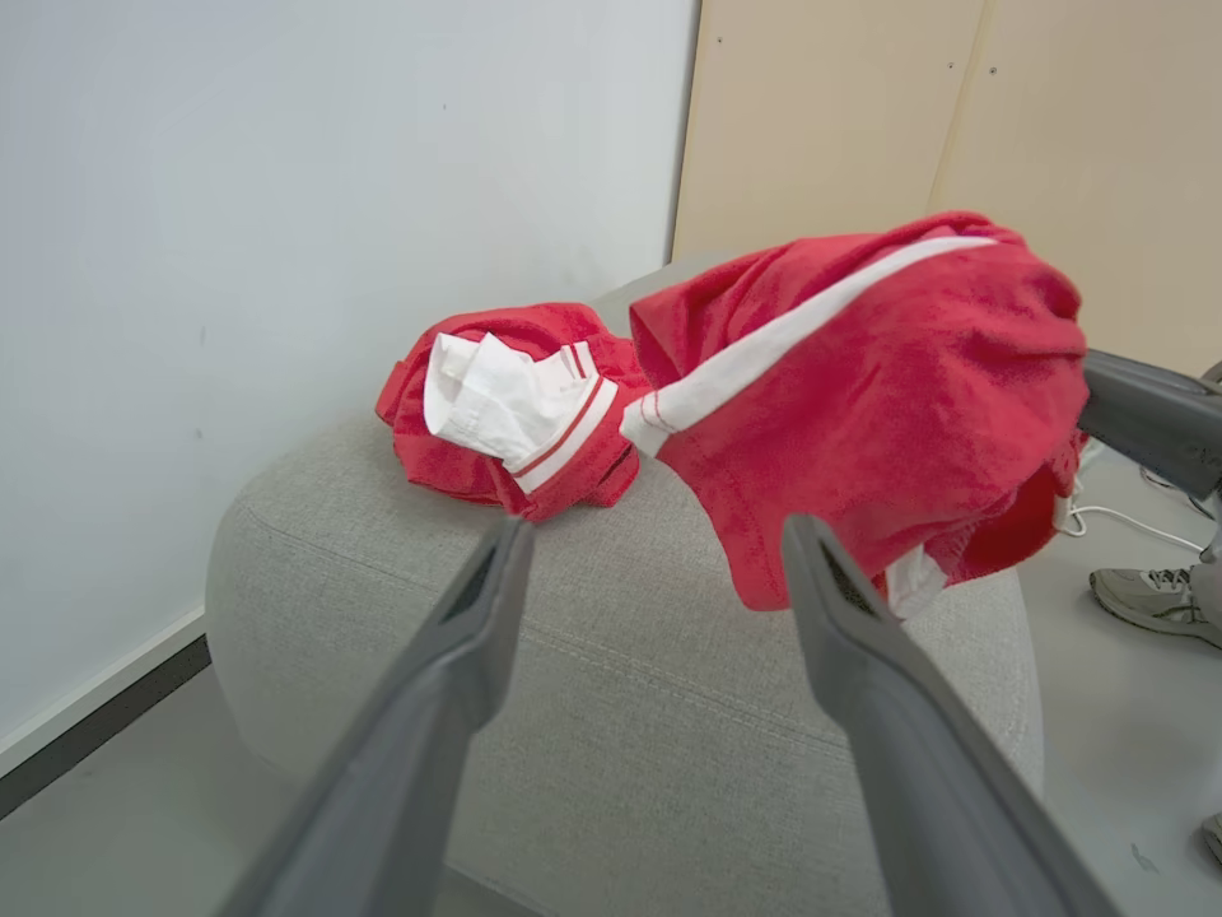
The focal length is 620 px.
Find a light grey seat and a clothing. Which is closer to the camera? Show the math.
Light grey seat: at (661, 797), depth ≈ 32.2 cm
Clothing: at (859, 358), depth ≈ 16.1 cm
Compare the depths: 16.1 < 32.2
Answer: clothing
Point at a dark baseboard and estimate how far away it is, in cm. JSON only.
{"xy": [73, 746], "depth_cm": 56.4}
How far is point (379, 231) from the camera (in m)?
0.746
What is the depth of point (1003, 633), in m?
0.368
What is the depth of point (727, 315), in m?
0.202
